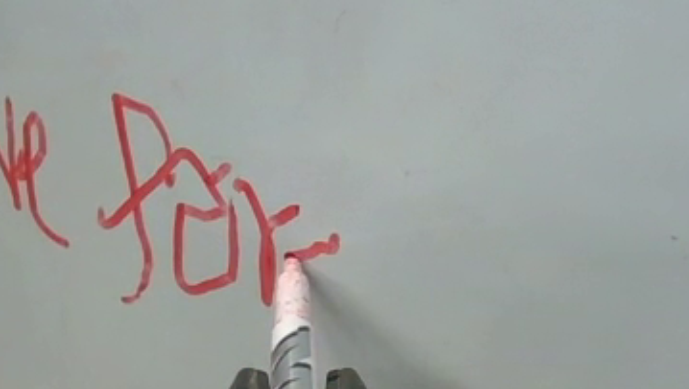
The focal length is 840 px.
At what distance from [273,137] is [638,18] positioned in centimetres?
8.6

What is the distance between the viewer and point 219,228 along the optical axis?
22.2 cm

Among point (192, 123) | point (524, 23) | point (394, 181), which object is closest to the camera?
point (524, 23)

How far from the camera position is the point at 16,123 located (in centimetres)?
24.7

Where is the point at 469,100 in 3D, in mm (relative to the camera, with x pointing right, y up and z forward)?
(26, 19, 177)

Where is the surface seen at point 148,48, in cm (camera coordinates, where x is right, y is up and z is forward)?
(-5.0, 3.6, 21.4)

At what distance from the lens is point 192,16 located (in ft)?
0.671

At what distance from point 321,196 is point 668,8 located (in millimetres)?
86

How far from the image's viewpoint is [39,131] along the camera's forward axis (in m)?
0.243

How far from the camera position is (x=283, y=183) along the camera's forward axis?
0.679ft

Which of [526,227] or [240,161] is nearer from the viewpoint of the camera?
[526,227]

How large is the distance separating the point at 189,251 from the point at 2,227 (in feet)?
0.253

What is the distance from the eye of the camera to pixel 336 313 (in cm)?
21.1

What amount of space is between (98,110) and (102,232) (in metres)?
0.037

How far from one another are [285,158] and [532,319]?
2.74 inches

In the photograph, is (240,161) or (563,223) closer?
(563,223)

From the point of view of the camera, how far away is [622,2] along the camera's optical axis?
0.158 meters

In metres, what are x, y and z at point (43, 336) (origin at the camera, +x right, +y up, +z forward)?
(-0.103, -0.048, 0.275)

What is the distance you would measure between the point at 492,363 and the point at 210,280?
82 mm

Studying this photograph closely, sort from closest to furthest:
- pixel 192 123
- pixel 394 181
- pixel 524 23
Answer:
pixel 524 23, pixel 394 181, pixel 192 123

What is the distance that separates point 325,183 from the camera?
20.1 cm

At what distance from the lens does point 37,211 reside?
255 millimetres
